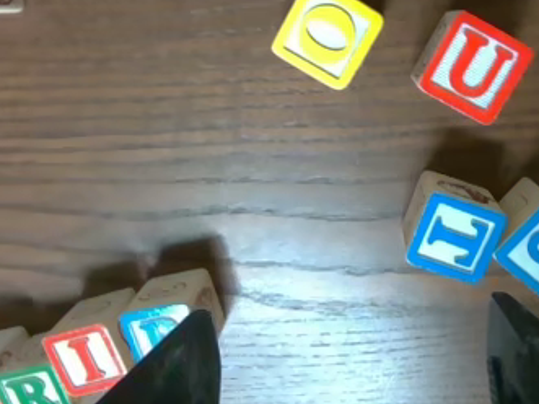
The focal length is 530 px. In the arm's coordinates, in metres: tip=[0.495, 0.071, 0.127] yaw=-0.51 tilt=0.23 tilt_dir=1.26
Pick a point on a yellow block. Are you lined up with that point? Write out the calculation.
Yellow block: pixel (328, 33)
Going straight down, the gripper lands at: (352, 173)
Offset right in the image ≈ -0.009 m
Offset up in the image ≈ 0.057 m
Image right, in the arm's axes = (cos(yaw), sin(yaw)) = (cos(-0.51), sin(-0.51)) = (0.873, -0.488)
Image up, in the arm's axes = (-sin(yaw), cos(yaw)) = (0.488, 0.873)
Move = offset right * image right + offset up * image up = -0.009 * (0.873, -0.488) + 0.057 * (0.488, 0.873) = (0.020, 0.054) m
Target = tip + move = (0.495, 0.071) + (0.020, 0.054) = (0.515, 0.125) m
Length of the move = sqrt(0.020^2 + 0.054^2) = 0.058 m
Lined up (within 0.02 m)? 0.058 >= 0.02, so no
